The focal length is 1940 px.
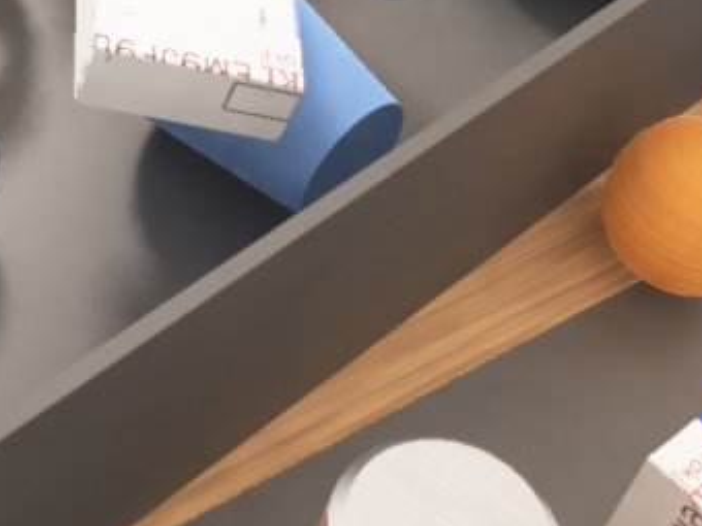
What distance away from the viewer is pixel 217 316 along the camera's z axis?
0.577m

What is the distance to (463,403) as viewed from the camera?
712 millimetres

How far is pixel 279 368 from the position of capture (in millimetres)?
652

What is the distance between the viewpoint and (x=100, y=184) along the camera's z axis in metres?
0.735

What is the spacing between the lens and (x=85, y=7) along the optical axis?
25.74 inches
